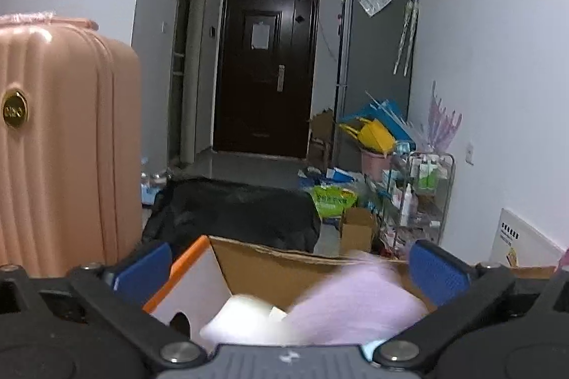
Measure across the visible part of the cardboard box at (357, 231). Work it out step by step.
True size ≈ 19.4 cm
Endpoints: (340, 231), (376, 231)
Size in the image = 376 − 340 = 36 px
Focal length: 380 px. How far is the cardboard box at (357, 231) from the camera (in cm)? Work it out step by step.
Distance = focal length × true size ÷ size in the image = 380 × 19.4 ÷ 36 = 204.8 cm
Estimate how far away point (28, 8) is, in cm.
223.6
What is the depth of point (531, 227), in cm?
98.7
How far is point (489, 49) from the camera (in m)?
1.408
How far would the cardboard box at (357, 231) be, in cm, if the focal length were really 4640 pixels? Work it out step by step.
Distance = focal length × true size ÷ size in the image = 4640 × 19.4 ÷ 36 = 2500.4 cm
